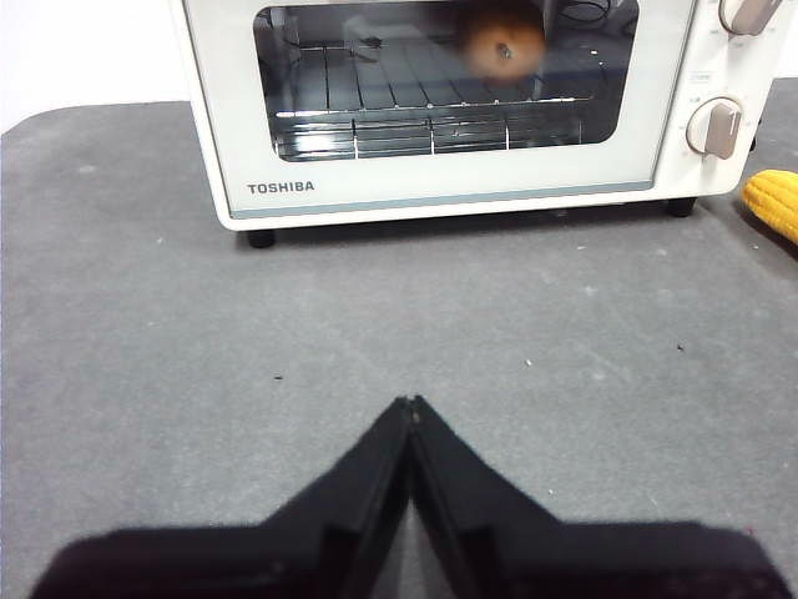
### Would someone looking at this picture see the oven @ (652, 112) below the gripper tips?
No.

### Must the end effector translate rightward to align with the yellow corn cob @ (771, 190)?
Yes

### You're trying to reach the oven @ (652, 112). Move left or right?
Right.

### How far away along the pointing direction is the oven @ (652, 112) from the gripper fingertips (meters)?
0.280 meters more.

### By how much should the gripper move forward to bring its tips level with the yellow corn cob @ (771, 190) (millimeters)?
303 millimeters ahead.

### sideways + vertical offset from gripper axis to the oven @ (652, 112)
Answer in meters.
It's 0.156 meters to the right and 0.056 meters up in the gripper's frame.

